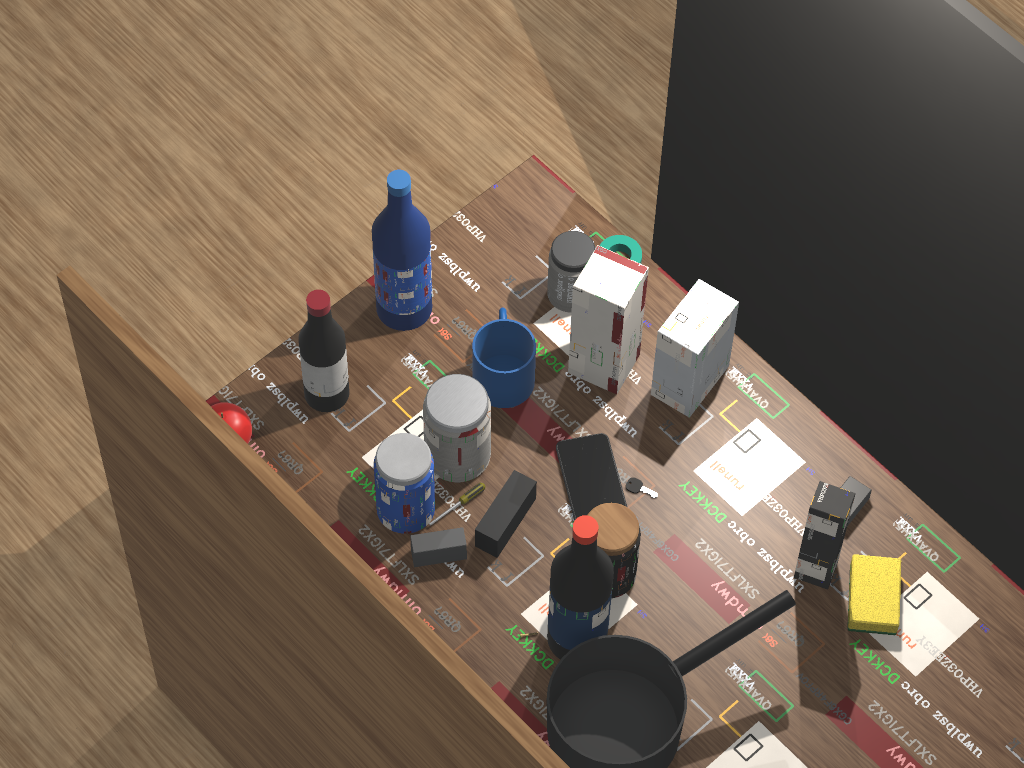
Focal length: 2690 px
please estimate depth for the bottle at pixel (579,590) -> 3.21 m.
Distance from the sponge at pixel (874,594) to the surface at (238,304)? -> 1.46 m.
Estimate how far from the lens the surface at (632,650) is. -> 3.31 m.
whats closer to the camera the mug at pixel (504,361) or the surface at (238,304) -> The mug at pixel (504,361).
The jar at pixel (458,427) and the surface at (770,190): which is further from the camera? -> The surface at (770,190).
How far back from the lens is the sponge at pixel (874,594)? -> 3.40 m.
